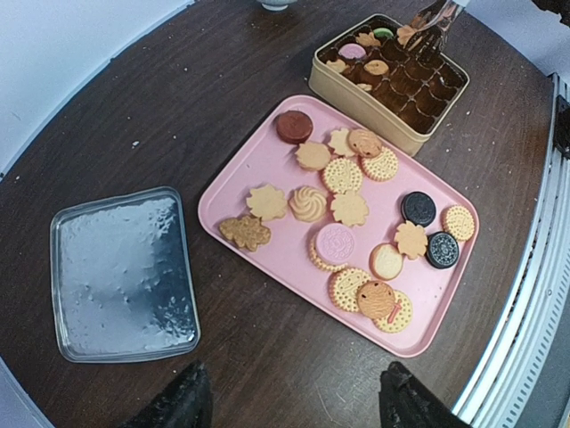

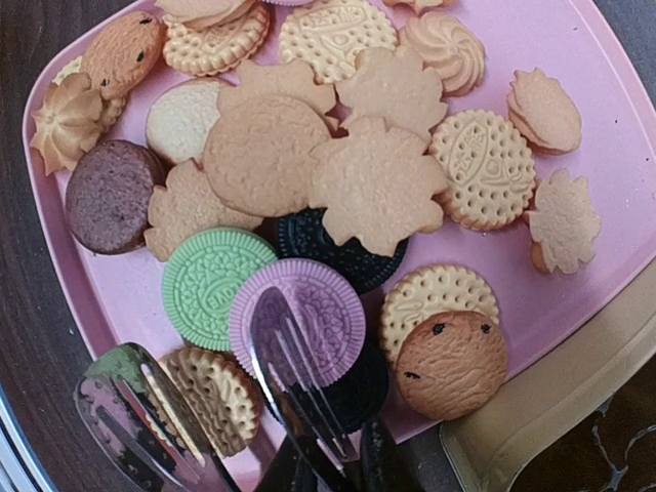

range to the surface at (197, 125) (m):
0.120
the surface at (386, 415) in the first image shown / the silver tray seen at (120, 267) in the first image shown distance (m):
0.314
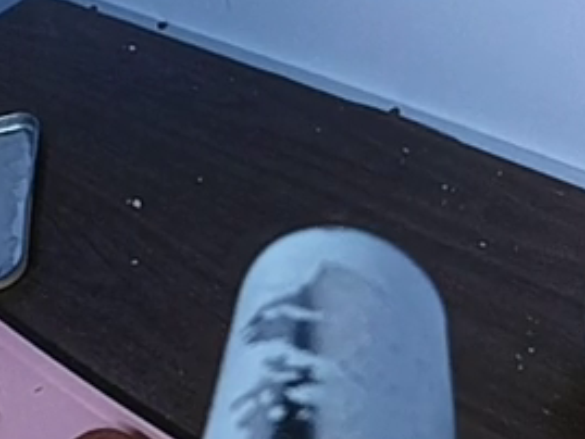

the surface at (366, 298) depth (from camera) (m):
0.063
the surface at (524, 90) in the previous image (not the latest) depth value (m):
0.122
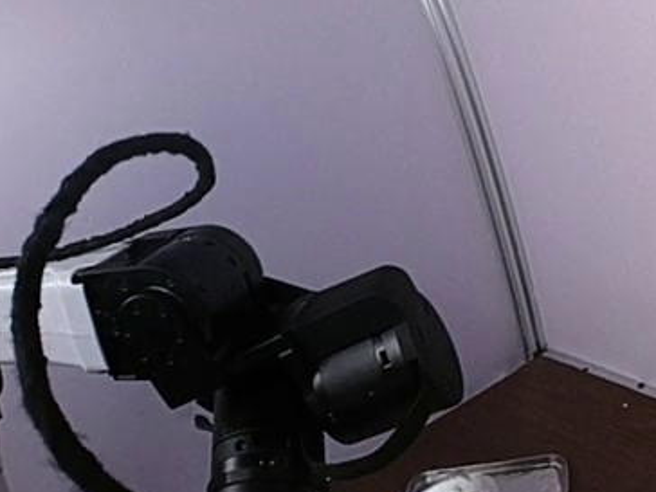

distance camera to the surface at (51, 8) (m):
0.635
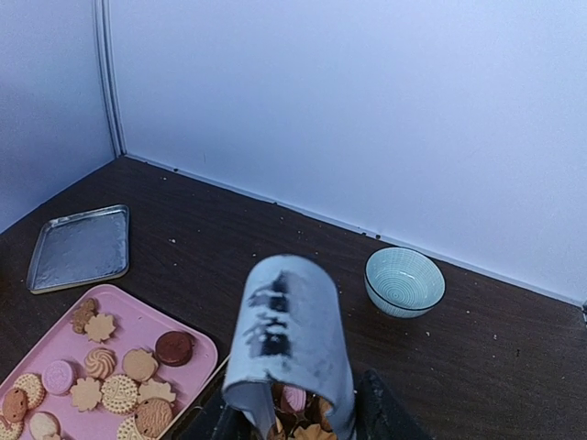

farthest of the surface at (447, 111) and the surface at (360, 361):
surface at (447, 111)
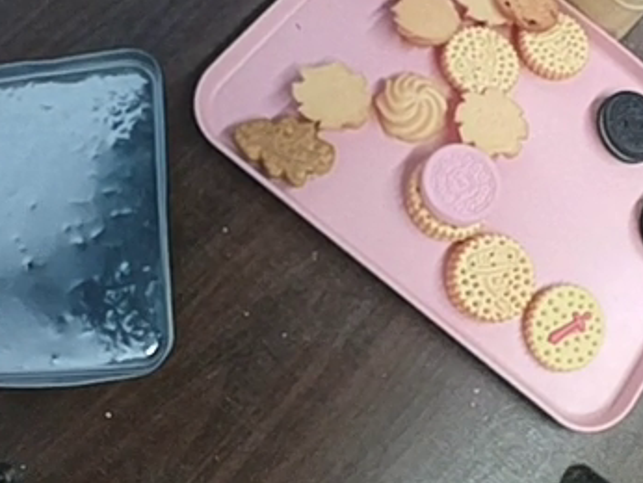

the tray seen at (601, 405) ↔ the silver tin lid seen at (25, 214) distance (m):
0.342
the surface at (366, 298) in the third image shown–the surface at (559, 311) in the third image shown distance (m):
0.379
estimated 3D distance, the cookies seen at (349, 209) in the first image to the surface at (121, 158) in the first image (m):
0.293
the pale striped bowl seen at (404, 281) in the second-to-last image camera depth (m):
0.417
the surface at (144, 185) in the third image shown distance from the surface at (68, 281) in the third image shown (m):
0.096
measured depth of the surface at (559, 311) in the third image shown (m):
0.408
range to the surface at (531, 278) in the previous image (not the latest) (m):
0.463
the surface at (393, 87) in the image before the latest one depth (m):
0.420
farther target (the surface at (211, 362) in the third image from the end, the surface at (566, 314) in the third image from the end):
surface at (566, 314) in the third image from the end
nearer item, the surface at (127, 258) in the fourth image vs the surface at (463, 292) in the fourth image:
surface at (127, 258) in the fourth image
